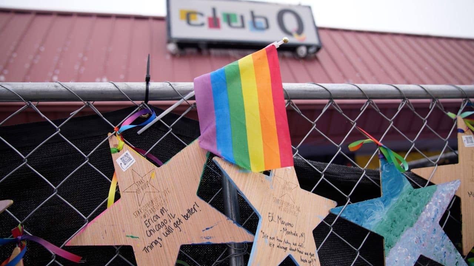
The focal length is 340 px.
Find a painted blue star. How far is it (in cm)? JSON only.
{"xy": [407, 218], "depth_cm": 52.7}
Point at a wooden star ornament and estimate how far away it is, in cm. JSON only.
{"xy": [160, 210], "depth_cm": 42.3}
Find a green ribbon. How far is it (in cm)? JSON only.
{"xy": [382, 149], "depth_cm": 54.5}
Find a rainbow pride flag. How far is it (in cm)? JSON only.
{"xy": [245, 112], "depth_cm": 44.3}
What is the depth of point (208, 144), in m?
0.44
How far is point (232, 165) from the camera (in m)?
0.43
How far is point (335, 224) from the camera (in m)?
0.53
